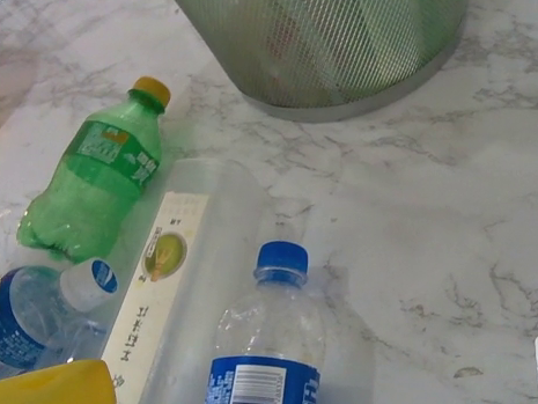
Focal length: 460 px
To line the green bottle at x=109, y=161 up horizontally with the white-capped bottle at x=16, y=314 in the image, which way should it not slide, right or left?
right
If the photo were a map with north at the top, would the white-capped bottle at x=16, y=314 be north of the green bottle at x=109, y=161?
no
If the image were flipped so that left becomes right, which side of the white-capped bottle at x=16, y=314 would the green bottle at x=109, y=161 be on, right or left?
left
